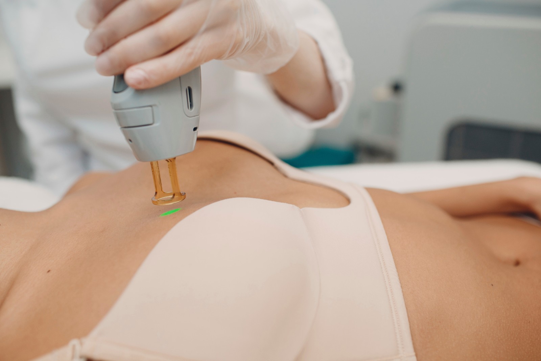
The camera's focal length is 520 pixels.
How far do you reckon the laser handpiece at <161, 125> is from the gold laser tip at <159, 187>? Close to 7.1 cm.
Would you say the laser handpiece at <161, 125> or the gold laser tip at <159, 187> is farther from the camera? the gold laser tip
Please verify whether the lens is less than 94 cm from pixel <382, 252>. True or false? True
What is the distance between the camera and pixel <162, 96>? Its depth is about 35.7 cm.
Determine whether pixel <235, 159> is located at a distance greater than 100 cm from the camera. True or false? False
